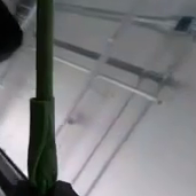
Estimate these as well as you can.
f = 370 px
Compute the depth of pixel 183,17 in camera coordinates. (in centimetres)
Approximately 329.7 cm.
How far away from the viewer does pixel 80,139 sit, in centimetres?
About 336.0 cm from the camera.
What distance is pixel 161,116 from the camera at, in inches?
117.9 in.
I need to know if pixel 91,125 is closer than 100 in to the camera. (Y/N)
N
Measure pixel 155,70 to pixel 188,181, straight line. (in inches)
Roughly 39.2 in in a straight line.
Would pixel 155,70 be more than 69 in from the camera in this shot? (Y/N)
Y
